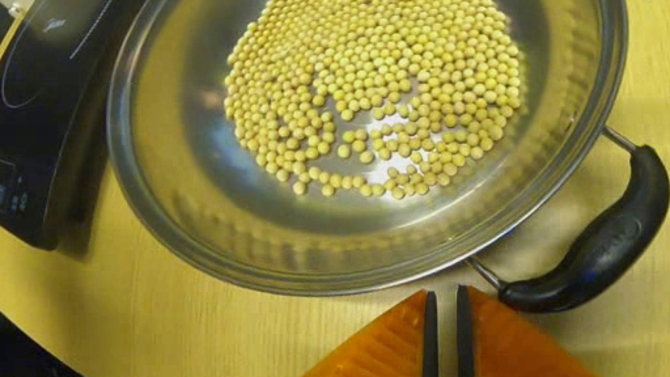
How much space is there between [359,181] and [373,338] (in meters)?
0.10

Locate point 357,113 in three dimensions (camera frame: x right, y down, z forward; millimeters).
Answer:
(12, -44, 216)

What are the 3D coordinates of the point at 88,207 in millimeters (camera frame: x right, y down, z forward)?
(-204, 26, 300)

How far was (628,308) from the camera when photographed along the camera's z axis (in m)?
0.15

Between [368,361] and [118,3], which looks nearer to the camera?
[368,361]

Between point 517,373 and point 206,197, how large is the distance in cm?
17.1

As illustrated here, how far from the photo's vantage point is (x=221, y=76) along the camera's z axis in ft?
0.83

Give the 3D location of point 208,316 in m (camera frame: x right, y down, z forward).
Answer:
(-0.079, 0.087, 0.235)

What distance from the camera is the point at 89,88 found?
0.27 metres

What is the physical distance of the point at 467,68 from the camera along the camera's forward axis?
198mm

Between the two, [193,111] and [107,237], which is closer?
[193,111]

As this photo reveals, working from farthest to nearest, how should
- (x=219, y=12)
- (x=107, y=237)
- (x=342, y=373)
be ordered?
1. (x=107, y=237)
2. (x=219, y=12)
3. (x=342, y=373)

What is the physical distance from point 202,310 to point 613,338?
220 millimetres

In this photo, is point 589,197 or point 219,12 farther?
point 219,12

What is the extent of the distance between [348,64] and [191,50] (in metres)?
0.11

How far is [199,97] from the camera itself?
24.4cm

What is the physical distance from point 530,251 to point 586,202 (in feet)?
0.13

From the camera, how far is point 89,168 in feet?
0.97

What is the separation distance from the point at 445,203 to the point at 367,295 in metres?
0.07

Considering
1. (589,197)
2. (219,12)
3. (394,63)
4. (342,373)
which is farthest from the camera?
(219,12)

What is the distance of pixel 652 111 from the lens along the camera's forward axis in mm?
167

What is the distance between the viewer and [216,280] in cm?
24.0

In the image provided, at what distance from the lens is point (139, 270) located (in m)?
0.26
